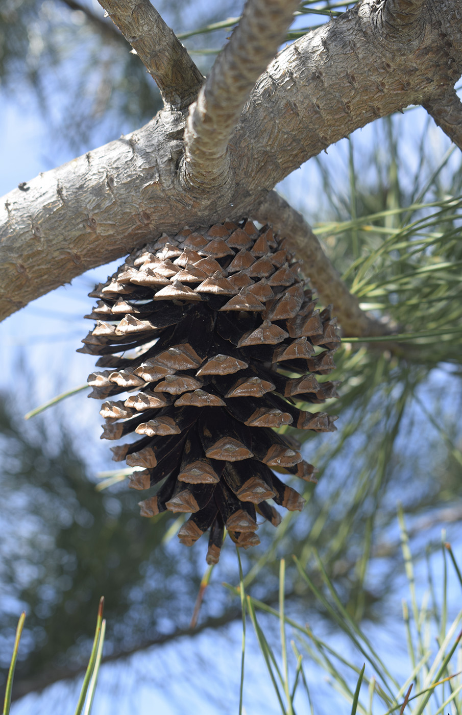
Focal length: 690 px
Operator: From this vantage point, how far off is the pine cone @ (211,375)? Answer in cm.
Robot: Around 24.4 centimetres.
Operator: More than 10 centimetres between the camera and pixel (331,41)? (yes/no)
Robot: yes
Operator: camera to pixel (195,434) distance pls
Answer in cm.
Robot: 25.7 centimetres from the camera.
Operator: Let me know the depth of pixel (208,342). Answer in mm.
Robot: Depth: 247 millimetres.
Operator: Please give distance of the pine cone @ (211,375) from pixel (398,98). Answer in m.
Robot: That's roughly 0.121 metres.
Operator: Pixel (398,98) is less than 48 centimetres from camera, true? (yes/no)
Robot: yes
